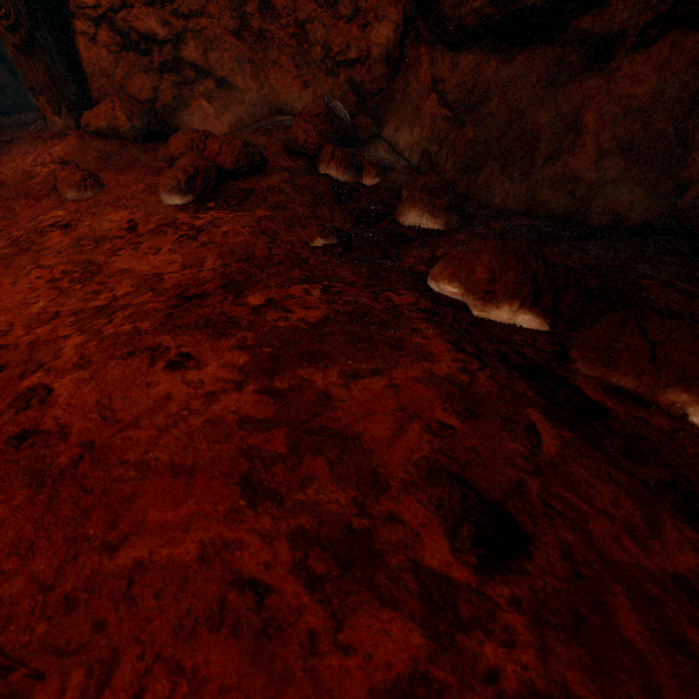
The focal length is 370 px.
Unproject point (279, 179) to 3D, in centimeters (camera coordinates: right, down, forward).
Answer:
(-33, -78, 169)

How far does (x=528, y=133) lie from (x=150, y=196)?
1643 millimetres

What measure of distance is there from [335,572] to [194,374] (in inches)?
17.9

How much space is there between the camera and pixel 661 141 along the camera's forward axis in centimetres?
137

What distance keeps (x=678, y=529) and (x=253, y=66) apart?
2815 millimetres

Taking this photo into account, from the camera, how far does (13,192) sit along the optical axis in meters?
1.85

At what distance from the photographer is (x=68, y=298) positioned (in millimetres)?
1089

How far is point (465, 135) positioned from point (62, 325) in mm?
1717

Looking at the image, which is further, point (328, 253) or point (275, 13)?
point (275, 13)

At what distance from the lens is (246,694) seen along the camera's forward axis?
1.09 feet

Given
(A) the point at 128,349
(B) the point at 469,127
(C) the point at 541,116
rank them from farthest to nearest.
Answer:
(B) the point at 469,127, (C) the point at 541,116, (A) the point at 128,349

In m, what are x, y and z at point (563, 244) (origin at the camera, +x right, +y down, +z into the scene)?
(0.78, -0.38, 1.37)

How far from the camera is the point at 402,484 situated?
50cm

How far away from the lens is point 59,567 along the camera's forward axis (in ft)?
1.45

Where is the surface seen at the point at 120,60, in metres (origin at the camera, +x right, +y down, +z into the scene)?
(-1.38, -1.73, 2.20)

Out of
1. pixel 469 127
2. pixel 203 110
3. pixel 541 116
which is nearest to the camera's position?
pixel 541 116

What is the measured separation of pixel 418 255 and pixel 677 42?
1098 mm

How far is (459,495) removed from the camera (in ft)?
1.66

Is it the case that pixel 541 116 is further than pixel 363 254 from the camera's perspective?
Yes

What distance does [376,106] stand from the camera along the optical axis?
205 centimetres

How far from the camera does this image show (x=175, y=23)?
7.13 ft

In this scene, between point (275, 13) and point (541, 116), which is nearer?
point (541, 116)

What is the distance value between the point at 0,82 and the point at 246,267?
17.0ft
